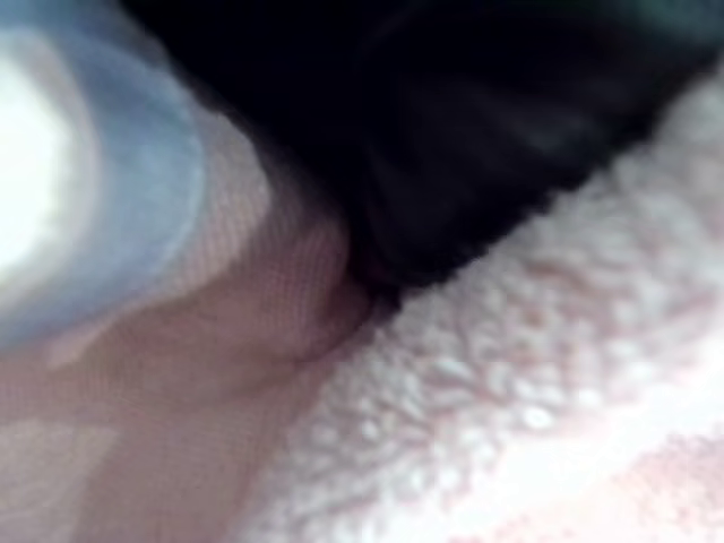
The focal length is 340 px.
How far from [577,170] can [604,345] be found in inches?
1.26

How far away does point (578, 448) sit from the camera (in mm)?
67

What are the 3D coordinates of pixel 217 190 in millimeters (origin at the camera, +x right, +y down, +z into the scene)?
(-36, -22, 81)

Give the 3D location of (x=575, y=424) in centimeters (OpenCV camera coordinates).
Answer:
(3.9, 2.7, 6.5)

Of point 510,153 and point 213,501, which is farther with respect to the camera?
point 213,501

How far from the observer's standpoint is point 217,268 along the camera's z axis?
0.083 m

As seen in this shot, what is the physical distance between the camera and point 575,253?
0.065 meters

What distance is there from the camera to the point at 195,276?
8.3cm

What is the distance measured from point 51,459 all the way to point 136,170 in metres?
0.076

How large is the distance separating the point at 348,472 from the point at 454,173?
0.226 feet

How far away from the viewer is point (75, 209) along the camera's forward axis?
2.86 inches

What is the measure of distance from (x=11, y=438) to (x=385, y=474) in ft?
0.314

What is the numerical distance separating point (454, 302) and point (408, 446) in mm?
33

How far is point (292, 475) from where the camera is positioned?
0.272ft

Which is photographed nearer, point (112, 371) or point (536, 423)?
point (536, 423)

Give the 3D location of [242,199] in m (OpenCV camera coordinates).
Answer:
(-0.031, -0.020, 0.083)

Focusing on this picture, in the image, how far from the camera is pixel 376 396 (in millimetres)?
81

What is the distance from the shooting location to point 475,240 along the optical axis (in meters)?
0.077

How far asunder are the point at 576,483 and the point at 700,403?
3.0cm

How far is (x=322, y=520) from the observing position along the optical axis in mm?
73
